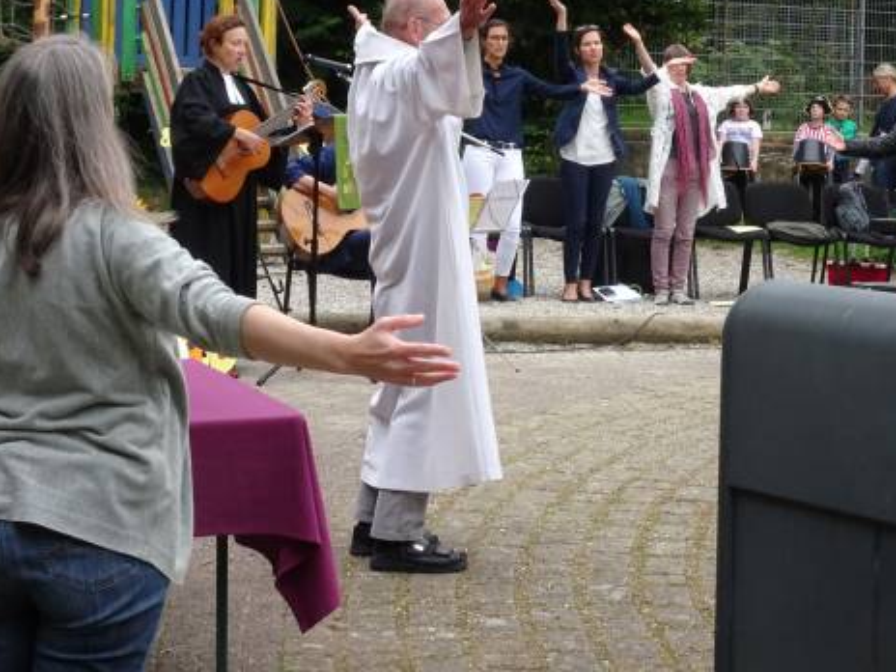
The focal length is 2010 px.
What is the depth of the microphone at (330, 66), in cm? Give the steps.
Edges: (304, 58), (352, 72)
Actual size parallel to the image plane ≈ 24.3 cm
Size in the image = √((352 - 304)² + (72 - 58)²) = 50 px
Distance = focal length × actual size / size in the image = 2010 × 24.3 / 50 = 976.9 cm
